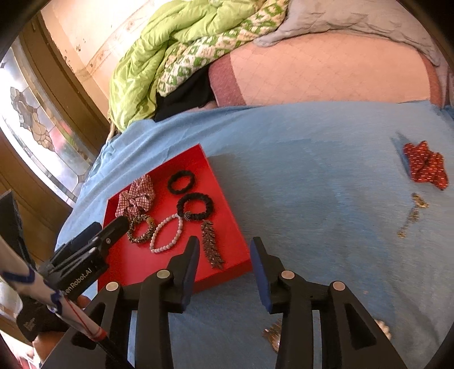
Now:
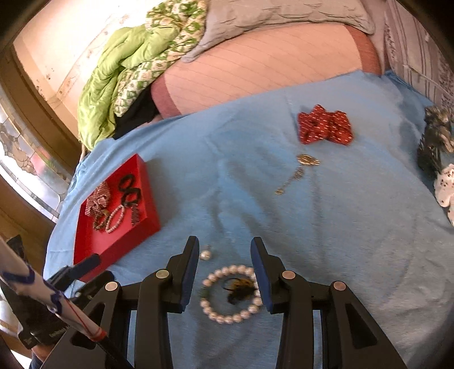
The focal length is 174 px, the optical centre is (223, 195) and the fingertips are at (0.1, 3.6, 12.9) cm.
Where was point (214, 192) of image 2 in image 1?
[336, 224]
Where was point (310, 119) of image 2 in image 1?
[419, 155]
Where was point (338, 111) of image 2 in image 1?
[438, 153]
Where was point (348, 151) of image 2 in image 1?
[443, 198]
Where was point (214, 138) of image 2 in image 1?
[314, 146]
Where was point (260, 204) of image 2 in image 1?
[389, 248]
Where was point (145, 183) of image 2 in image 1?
[217, 190]
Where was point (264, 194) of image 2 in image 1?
[391, 236]
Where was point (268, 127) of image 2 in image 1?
[376, 148]
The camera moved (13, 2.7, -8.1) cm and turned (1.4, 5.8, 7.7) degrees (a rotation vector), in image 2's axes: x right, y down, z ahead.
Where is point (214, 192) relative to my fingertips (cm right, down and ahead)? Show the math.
Match in image 1: (336, 224)
Lens distortion: too large to triangulate
Depth by eye: about 26.0 cm
Right of the camera = (x - centre x) * depth / focal length = (214 - 223) * 26.0 / 174 = -1.3 cm
Down from the camera = (y - centre y) * depth / focal length = (192 - 195) * 26.0 / 174 = -0.4 cm
From the fingertips = (right, down, depth) - fingertips = (-1.3, -0.4, 26.0) - (0.1, 3.6, 12.9) = (-1.4, -4.0, 13.1) cm
Is that point where the fingertips would close? no
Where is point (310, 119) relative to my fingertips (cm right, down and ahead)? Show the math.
Match in image 1: (419, 155)
Lens distortion: too large to triangulate
Depth by eye: about 23.1 cm
Right of the camera: about 13.7 cm
Down from the camera: about -12.0 cm
From the fingertips = (right, down, depth) - fingertips = (13.7, -12.0, 23.1) - (0.1, 3.6, 12.9) = (13.6, -15.6, 10.2) cm
Is that point where the fingertips would close? no
